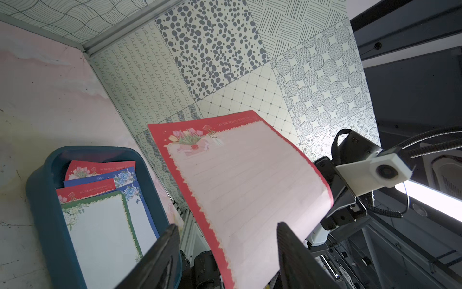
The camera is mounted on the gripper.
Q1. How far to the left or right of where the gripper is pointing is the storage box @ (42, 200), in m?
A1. Left by 0.28 m.

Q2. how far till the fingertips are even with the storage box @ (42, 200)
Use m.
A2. About 0.12 m.

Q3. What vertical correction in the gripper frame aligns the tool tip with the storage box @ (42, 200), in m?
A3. Down by 0.10 m.

